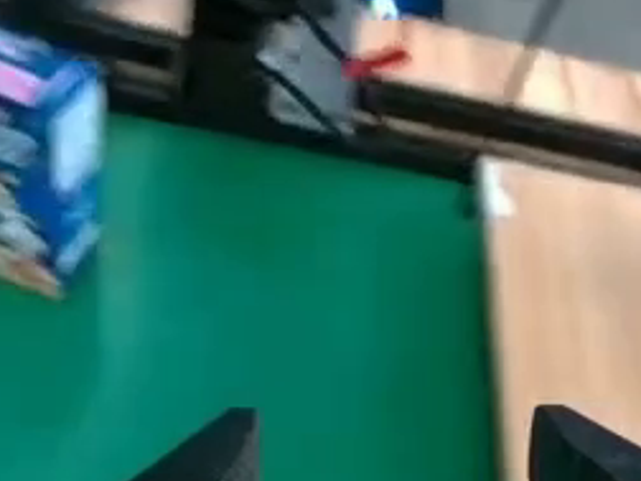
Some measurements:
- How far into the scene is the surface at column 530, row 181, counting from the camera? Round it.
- Close to 49 cm.
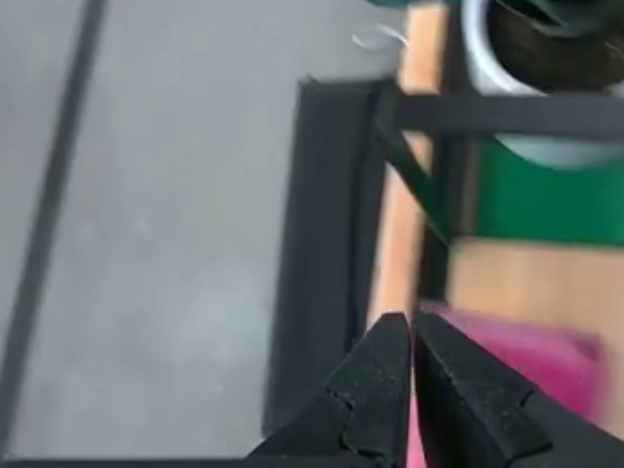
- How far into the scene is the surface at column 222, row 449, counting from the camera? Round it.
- Close to 119 cm.
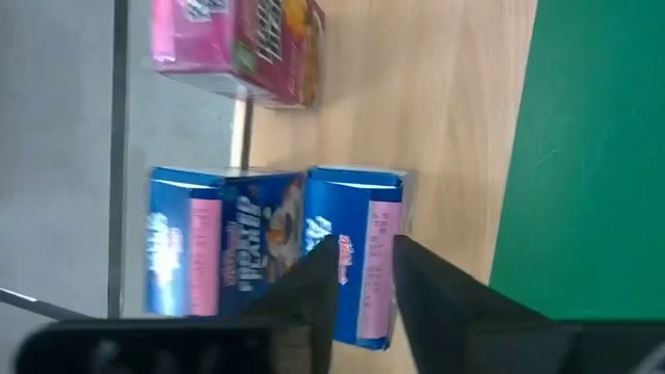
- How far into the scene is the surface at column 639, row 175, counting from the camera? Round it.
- Close to 24 cm.
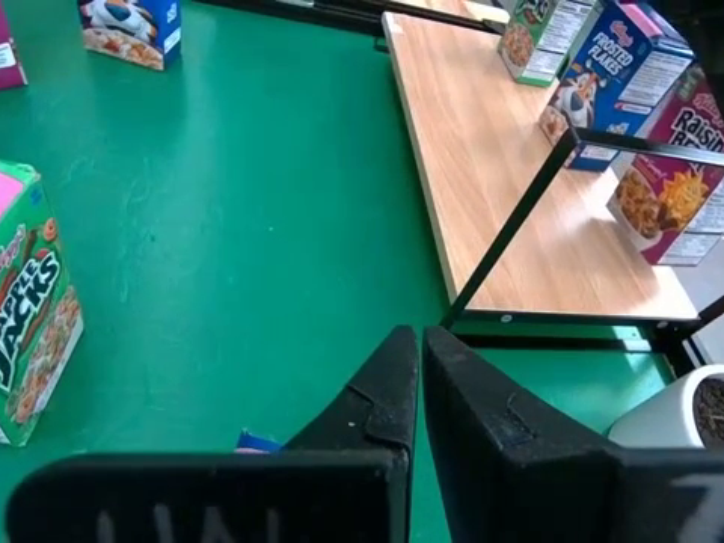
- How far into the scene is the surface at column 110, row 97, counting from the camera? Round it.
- Close to 42 cm.
